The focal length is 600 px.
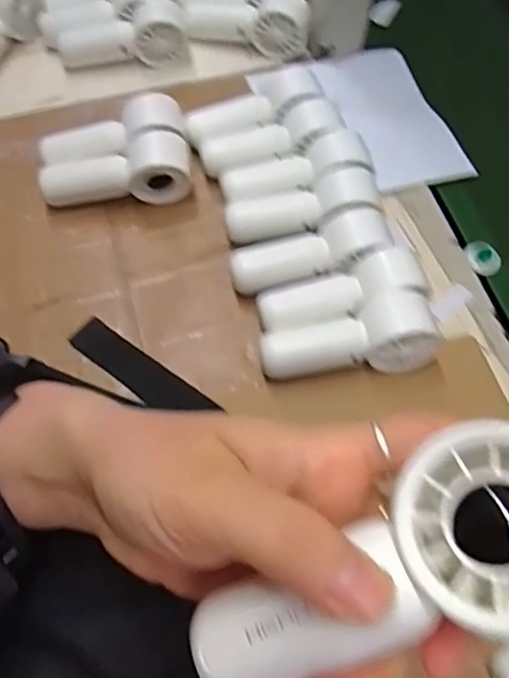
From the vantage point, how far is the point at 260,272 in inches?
15.92

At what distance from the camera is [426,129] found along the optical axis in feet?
1.76

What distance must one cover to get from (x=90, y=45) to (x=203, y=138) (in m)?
0.15

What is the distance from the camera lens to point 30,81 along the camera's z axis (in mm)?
505

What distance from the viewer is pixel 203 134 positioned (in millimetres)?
456

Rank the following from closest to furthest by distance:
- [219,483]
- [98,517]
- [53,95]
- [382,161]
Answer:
[219,483] → [98,517] → [53,95] → [382,161]

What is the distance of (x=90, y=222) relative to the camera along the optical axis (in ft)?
1.48

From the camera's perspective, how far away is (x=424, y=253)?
45.0 cm

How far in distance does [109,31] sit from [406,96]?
0.27 meters

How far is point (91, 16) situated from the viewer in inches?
20.27

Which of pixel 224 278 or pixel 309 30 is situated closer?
pixel 224 278

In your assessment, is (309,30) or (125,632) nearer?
(125,632)

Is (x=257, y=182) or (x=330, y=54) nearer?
(x=257, y=182)

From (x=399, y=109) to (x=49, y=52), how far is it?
316 millimetres

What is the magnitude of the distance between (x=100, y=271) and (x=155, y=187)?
0.247ft

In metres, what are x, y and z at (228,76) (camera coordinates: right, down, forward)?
(-0.023, -0.227, 0.511)

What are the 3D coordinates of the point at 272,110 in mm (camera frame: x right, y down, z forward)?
(14, -177, 459)

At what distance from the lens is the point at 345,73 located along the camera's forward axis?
0.53 meters

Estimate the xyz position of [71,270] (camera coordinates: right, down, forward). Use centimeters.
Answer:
(-13.1, -4.9, 42.5)

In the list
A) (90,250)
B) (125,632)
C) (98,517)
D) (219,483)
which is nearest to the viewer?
(219,483)

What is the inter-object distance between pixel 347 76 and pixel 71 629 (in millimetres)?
480

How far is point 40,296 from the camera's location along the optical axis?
0.42m
